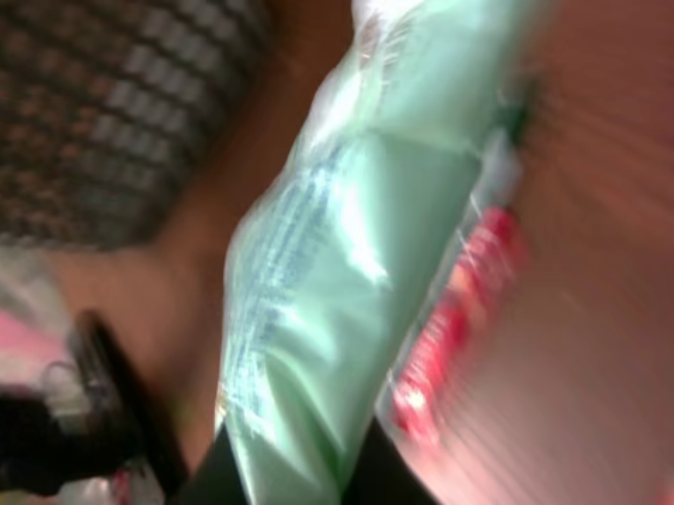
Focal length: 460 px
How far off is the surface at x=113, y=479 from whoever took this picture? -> I'd estimate 42 centimeters.
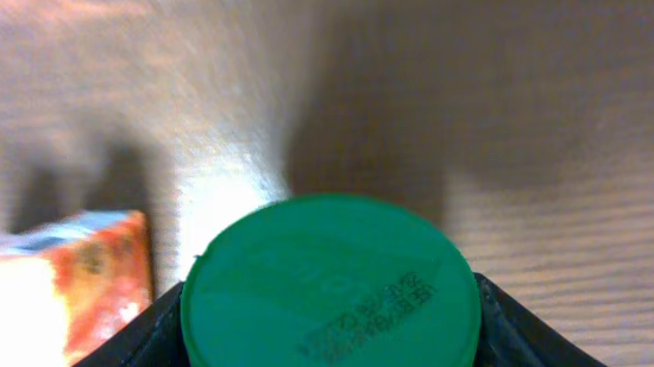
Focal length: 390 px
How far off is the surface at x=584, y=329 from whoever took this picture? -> I'd estimate 15 centimeters.
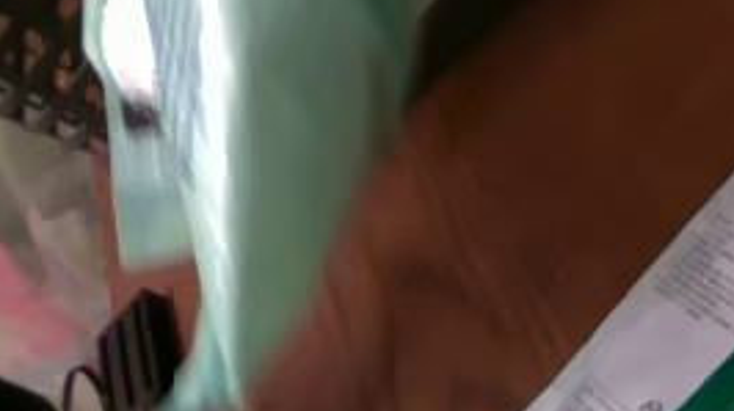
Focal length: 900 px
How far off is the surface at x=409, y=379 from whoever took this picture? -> I'd estimate 45 centimeters.
